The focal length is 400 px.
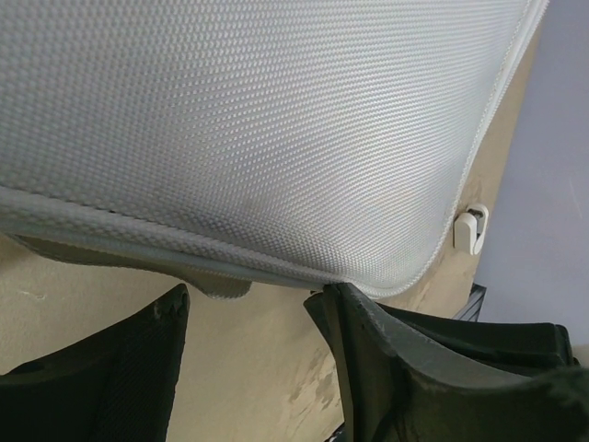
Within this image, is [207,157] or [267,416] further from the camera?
[267,416]

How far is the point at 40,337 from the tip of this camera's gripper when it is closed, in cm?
9.8

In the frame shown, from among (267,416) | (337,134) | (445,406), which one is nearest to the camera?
(445,406)

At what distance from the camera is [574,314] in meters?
0.624

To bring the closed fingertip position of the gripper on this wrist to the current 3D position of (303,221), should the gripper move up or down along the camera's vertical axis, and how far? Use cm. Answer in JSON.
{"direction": "up", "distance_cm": 2.6}

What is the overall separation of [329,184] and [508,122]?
515mm

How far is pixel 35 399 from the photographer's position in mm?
56

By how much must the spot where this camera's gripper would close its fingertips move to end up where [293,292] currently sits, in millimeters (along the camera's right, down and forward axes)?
(9, 25, 137)

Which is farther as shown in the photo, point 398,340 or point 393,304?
point 393,304

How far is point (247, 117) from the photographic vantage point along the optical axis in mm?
104

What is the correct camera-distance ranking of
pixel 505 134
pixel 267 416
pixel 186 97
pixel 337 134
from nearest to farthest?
pixel 186 97 → pixel 337 134 → pixel 267 416 → pixel 505 134

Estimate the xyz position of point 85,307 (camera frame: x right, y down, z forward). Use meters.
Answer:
(-0.092, 0.038, 0.171)

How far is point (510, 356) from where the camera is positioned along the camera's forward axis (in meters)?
0.186

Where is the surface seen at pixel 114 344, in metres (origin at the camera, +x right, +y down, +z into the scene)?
(-0.040, 0.028, 0.087)

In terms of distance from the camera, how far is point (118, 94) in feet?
0.273

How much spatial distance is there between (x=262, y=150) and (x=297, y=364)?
0.253 m

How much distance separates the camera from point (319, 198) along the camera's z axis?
0.425 ft

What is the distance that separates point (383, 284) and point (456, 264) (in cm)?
43.2

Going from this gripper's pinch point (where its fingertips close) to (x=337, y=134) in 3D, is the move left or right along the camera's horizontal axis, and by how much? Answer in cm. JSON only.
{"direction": "right", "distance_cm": 2.4}

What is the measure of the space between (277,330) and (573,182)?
531mm

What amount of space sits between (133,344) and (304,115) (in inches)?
3.02

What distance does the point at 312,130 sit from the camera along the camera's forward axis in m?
0.120

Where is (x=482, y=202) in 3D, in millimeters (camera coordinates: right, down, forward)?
(268, -27, 565)

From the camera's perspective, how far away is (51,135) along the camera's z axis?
77 mm

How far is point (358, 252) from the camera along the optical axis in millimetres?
153

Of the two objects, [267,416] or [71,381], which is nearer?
[71,381]

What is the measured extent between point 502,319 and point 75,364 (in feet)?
2.546
